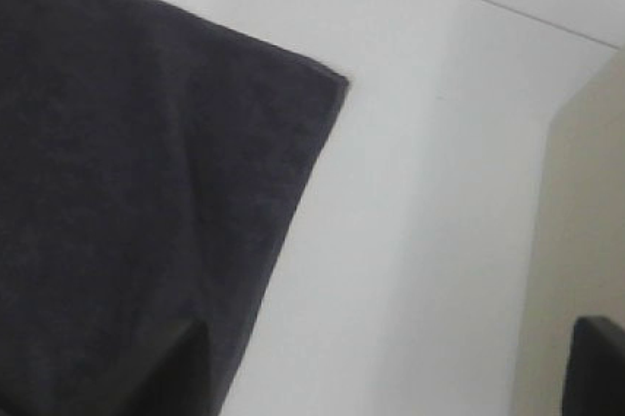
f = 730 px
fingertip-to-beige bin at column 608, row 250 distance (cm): 27.4
